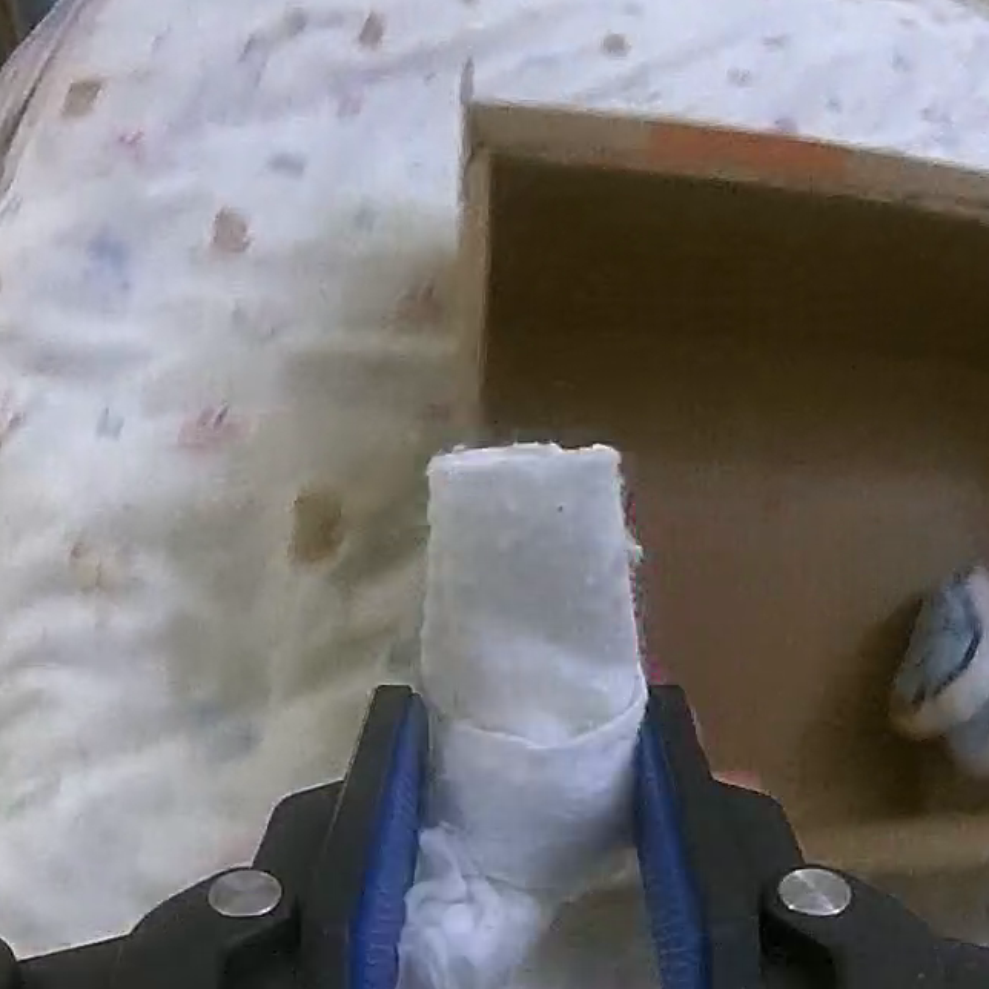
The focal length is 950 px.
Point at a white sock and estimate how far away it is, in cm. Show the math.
Pixel: (533, 684)
Opposite edges: (433, 735), (633, 747)
Size in the image = √((633 − 433)² + (747 − 735)²) = 200 px
Actual size ≈ 2.4 cm
Distance from the camera = focal length × actual size / size in the image = 950 × 2.4 / 200 = 11.4 cm
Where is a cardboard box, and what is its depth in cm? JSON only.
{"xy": [857, 380], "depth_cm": 34.9}
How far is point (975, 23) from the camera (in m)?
0.721
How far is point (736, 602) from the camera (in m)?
0.318
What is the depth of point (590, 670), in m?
0.108
